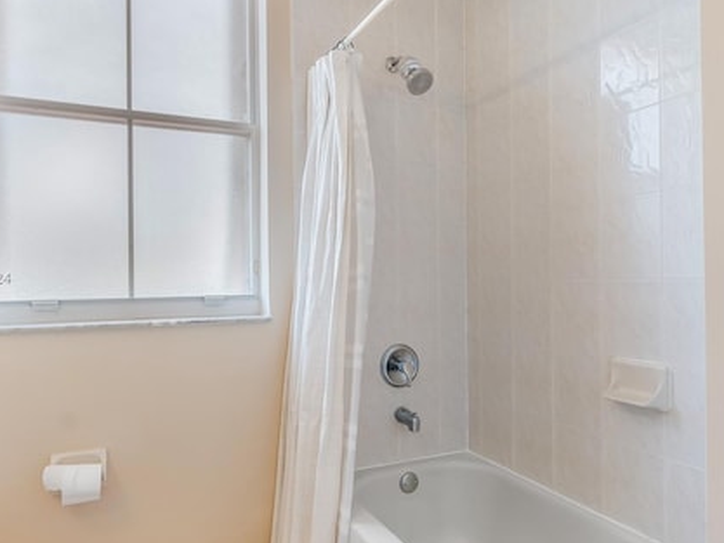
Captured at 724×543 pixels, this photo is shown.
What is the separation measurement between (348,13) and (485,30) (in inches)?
21.9

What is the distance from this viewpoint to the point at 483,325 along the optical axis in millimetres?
1956

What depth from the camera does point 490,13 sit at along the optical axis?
192cm

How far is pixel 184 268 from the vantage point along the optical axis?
1.63 metres

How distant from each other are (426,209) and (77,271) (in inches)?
50.6

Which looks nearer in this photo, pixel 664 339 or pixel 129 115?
pixel 664 339

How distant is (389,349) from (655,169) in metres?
1.05

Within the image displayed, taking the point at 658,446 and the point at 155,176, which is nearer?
the point at 658,446

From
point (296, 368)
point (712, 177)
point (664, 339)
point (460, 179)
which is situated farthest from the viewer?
point (460, 179)

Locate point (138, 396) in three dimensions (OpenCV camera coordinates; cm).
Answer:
(-71, 40, 148)

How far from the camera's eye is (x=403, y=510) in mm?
1804

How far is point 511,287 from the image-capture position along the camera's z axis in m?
1.82

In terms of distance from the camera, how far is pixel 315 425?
1.43 meters

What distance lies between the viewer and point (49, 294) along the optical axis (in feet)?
4.80

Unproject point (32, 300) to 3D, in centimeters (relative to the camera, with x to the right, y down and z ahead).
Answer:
(-102, 9, 143)

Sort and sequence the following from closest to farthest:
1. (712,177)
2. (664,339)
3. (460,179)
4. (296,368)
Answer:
(712,177)
(664,339)
(296,368)
(460,179)

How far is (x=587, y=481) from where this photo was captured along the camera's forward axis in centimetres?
153

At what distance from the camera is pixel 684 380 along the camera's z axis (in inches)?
49.8

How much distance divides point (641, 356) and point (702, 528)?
17.2 inches

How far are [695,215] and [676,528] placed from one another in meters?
0.82

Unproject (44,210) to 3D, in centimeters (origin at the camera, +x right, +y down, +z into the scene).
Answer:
(-99, -19, 145)

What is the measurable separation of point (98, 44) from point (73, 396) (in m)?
1.13

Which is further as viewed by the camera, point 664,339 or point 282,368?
point 282,368
